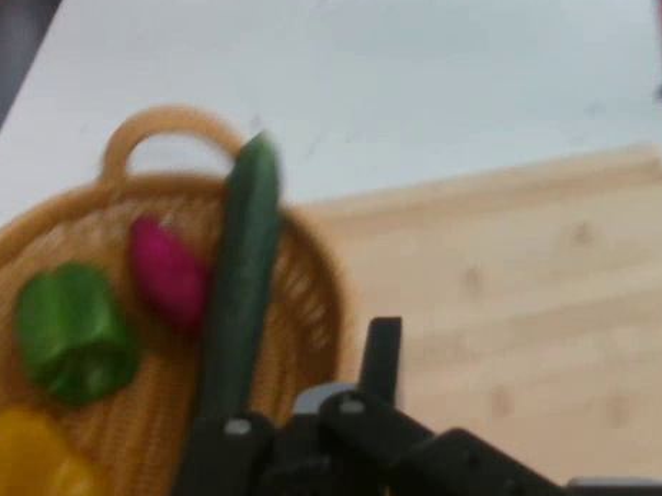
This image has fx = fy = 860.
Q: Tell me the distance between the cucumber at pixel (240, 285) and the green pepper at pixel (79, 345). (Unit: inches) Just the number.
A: 4
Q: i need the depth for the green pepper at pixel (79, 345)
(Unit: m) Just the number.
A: 0.53
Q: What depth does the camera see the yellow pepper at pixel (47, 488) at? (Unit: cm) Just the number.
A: 49
